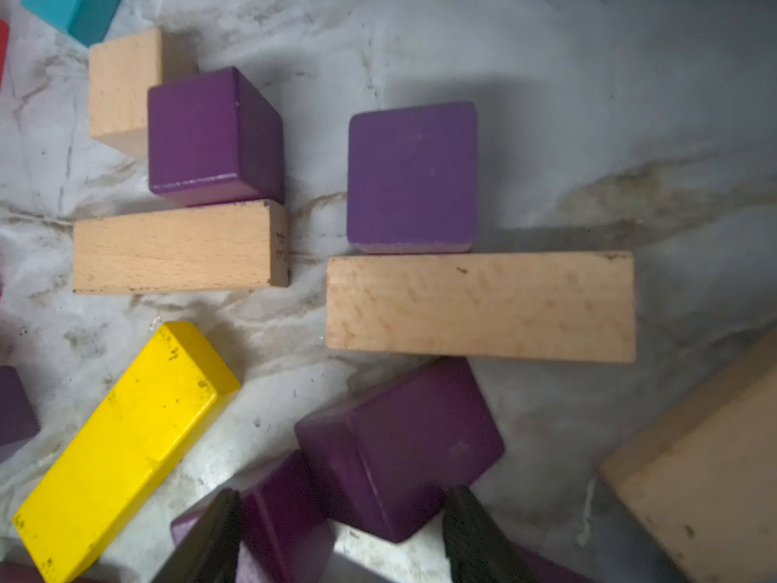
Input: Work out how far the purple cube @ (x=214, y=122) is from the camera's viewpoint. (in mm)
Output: 105mm, roughly.
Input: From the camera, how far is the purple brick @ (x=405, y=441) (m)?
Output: It's 0.095m away.
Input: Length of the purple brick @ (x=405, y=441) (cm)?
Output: It measures roughly 5.0cm.
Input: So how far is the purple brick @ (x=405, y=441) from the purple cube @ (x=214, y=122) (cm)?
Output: approx 9.1cm
